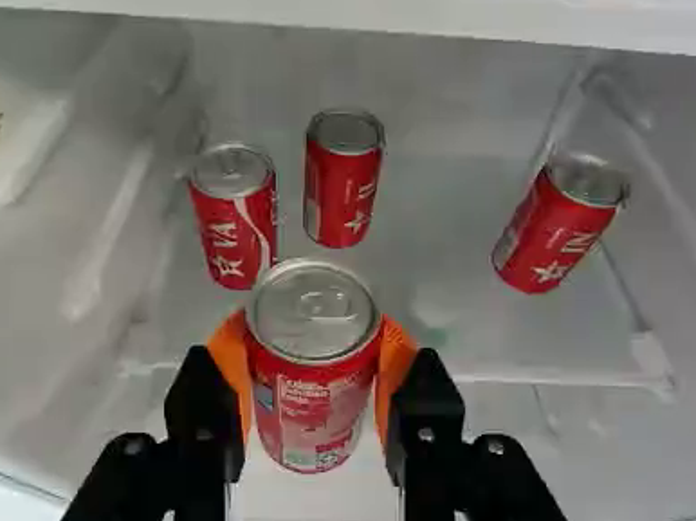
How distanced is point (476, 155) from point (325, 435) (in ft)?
1.229

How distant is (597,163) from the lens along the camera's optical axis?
0.991 feet

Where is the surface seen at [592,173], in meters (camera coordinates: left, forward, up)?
(-0.161, 0.296, 0.057)

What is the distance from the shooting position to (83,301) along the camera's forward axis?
233mm

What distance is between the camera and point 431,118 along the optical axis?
1.475 feet

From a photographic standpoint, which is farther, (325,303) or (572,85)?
(572,85)

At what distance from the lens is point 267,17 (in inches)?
4.76

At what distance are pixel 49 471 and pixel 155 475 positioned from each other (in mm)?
152

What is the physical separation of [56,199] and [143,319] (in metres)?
0.128

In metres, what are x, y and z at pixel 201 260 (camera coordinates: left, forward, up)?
(0.122, 0.350, 0.000)

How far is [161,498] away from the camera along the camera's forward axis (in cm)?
11.2

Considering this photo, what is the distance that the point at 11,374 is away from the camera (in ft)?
0.591

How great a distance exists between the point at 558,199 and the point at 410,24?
0.205 meters

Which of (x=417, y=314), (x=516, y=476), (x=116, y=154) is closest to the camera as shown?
(x=516, y=476)

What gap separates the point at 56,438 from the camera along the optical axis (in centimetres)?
21.8

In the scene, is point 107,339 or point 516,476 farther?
point 107,339

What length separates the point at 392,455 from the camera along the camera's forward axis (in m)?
0.144

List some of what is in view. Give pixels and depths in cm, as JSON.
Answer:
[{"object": "white ledge", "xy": [356, 15], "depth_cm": 12.2}, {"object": "lone can", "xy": [554, 231], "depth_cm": 30.1}, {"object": "red can", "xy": [314, 395], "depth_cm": 16.5}]
